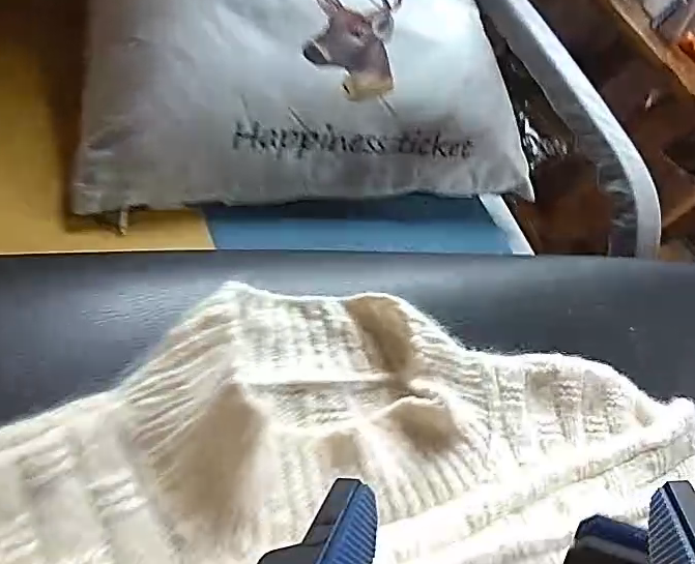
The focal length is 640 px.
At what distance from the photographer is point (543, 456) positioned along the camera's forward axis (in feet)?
0.896

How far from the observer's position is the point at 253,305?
233 mm

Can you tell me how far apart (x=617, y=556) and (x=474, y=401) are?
91mm

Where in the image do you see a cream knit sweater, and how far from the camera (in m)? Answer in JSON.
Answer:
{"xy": [99, 530], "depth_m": 0.170}

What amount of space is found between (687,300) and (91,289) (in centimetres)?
45.0

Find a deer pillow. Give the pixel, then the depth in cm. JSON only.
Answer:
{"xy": [286, 85], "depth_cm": 53.2}

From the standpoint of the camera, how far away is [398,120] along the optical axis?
0.601 m

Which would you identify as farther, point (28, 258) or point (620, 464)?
point (620, 464)

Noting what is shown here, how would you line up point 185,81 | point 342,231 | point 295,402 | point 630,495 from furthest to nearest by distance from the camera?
point 342,231, point 185,81, point 630,495, point 295,402

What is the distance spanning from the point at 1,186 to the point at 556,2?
1.194m

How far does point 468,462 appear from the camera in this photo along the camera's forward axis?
0.249 metres

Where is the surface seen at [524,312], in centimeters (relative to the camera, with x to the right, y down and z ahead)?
(10.3, 1.7, 35.9)

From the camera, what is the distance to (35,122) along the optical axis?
19.53 inches

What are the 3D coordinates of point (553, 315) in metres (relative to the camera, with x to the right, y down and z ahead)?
(0.124, 0.020, 0.370)

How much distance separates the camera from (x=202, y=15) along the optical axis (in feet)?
1.635

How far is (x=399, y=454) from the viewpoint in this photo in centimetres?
23.5

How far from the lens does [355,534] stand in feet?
0.356

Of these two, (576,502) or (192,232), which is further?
(192,232)

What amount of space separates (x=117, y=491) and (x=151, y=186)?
1.149 ft
